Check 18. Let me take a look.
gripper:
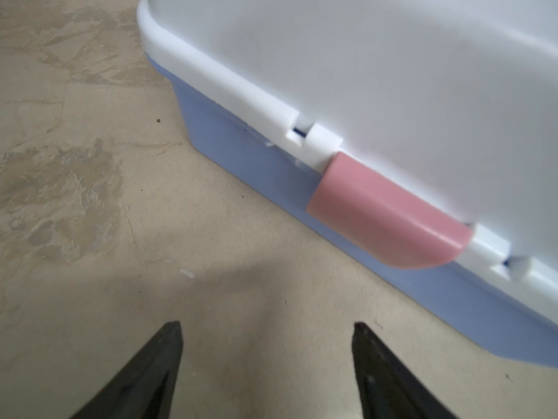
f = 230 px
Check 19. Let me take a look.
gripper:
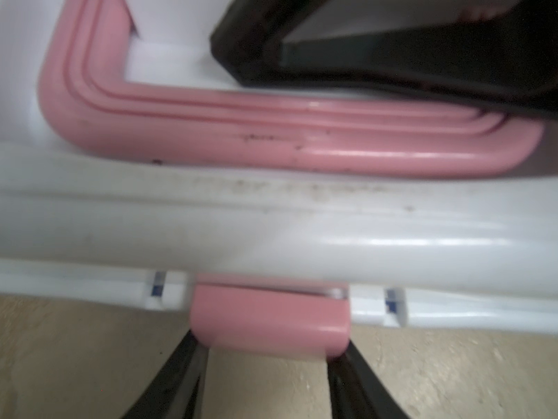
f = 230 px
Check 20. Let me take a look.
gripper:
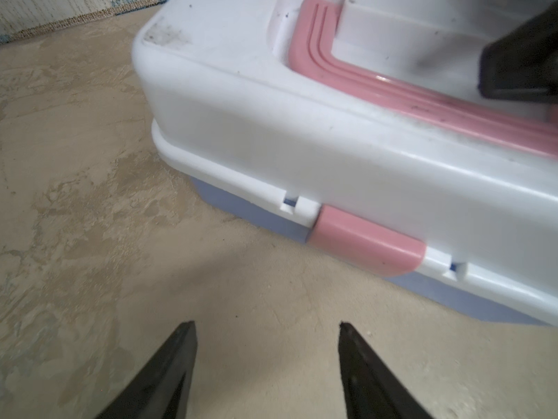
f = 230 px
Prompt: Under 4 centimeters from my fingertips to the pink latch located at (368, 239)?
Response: no

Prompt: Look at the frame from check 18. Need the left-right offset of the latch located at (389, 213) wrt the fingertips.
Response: 4.3 centimeters to the right

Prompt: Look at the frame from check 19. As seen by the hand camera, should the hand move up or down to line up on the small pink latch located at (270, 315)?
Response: up

